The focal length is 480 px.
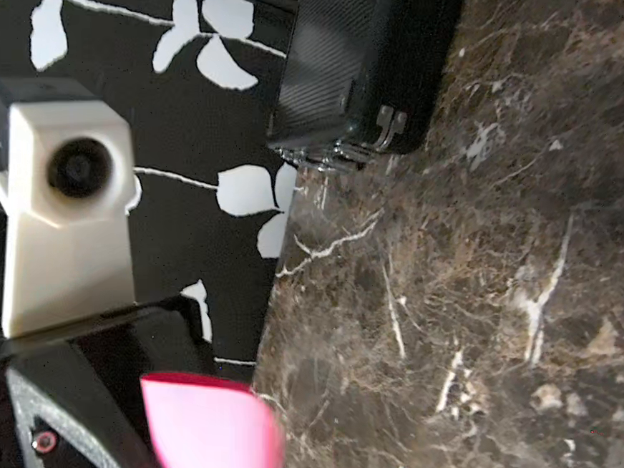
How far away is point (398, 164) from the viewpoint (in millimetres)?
435

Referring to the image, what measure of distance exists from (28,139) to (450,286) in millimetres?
268

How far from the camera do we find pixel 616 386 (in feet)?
0.701

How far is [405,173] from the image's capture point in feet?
1.381

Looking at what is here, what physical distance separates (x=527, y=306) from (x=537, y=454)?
0.228 feet

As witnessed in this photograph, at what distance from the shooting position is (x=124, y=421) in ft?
0.429

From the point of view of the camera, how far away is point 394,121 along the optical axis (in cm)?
39.6

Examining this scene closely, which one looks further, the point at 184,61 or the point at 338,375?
the point at 184,61

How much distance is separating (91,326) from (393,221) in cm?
29.8

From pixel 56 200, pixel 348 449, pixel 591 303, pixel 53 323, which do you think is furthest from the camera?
pixel 348 449

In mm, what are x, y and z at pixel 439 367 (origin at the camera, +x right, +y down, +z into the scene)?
(81, 82, 318)

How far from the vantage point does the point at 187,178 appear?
0.713 m

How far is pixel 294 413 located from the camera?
51.4cm

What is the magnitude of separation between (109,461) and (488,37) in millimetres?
348

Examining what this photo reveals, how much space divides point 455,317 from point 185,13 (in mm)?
591

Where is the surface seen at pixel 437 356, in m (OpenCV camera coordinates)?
(0.080, 0.077, 0.323)

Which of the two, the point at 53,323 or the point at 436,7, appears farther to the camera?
the point at 436,7

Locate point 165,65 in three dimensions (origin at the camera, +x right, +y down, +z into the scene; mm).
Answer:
(-215, -223, 703)

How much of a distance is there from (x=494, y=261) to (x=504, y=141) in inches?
2.79

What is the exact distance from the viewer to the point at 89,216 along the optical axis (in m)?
0.143

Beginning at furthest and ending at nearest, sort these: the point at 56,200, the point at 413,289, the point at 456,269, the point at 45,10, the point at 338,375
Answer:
the point at 45,10 > the point at 338,375 > the point at 413,289 > the point at 456,269 > the point at 56,200

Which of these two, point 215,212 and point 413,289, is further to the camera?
point 215,212

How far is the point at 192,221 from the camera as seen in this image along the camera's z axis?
715 mm
